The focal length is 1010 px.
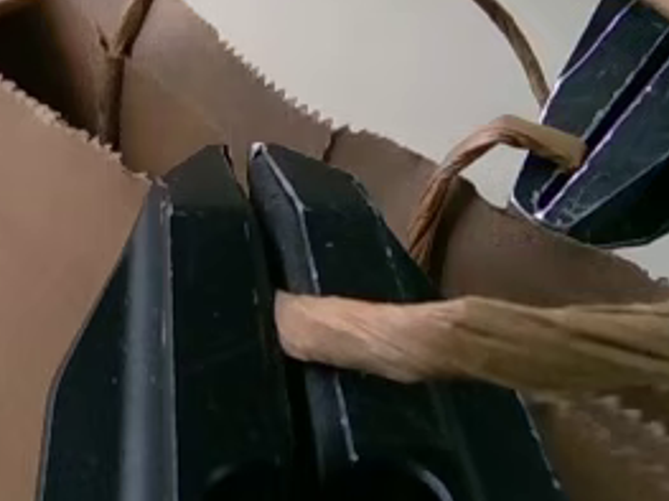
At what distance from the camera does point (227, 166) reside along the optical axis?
89mm

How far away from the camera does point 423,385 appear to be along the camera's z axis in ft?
0.21

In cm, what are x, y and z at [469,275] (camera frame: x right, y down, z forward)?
(1.4, 0.3, 11.5)

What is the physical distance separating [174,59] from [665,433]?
81mm

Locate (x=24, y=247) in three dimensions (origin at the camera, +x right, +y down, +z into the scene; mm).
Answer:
(-34, 0, 107)

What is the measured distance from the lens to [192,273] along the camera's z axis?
70 mm

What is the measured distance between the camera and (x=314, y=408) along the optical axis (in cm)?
6.4

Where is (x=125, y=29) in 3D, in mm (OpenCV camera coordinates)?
(-29, -31, 137)

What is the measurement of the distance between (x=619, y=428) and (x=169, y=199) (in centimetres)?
3.7

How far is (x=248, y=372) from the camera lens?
6.4 centimetres

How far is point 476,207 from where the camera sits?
11.6cm

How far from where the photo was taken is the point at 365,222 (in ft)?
0.26

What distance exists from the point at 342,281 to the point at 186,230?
0.01 m

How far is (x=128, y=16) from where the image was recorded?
13.6 cm

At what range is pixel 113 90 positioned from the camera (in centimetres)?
14.1
